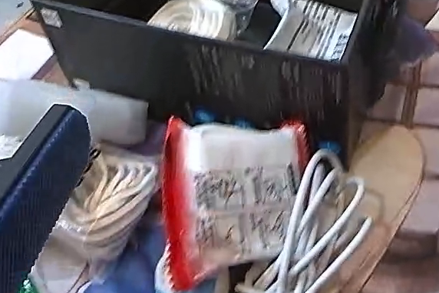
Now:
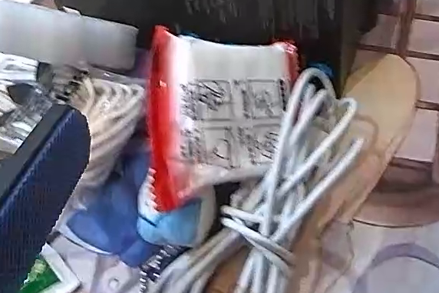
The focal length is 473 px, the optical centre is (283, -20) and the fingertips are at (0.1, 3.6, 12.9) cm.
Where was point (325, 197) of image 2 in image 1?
[334, 274]
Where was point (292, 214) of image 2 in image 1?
out of view
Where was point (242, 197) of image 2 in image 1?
[254, 276]
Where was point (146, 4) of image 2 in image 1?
[156, 81]
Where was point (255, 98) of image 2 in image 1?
[266, 184]
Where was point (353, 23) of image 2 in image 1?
[359, 98]
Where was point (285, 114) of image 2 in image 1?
[296, 197]
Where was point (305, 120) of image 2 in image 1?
[315, 202]
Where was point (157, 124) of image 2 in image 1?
[172, 211]
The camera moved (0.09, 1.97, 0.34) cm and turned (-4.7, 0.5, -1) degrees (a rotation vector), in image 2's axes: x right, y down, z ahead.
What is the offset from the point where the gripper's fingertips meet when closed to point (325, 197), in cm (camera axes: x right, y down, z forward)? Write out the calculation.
Match in image 1: (334, 274)
Lens distortion: too large to triangulate
Depth by eye ≈ 17.9 cm
Right of the camera ≈ 1.7 cm
Down from the camera ≈ 8.9 cm
Offset = (right, down, depth) - fingertips = (1.7, 8.9, 17.9) - (0.1, 3.6, 12.9) = (1.6, 5.3, 5.0) cm
Would closing now pinch that exact spot? no
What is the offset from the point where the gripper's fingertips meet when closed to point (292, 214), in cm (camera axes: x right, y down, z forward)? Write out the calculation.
Match in image 1: out of view, so can't triangulate
Depth by eye ≈ 14.7 cm
Right of the camera ≈ 0.3 cm
Down from the camera ≈ 7.9 cm
Offset = (right, down, depth) - fingertips = (0.3, 7.9, 14.7) - (0.1, 3.6, 12.9) = (0.2, 4.3, 1.8) cm
Would closing now pinch that exact spot? no
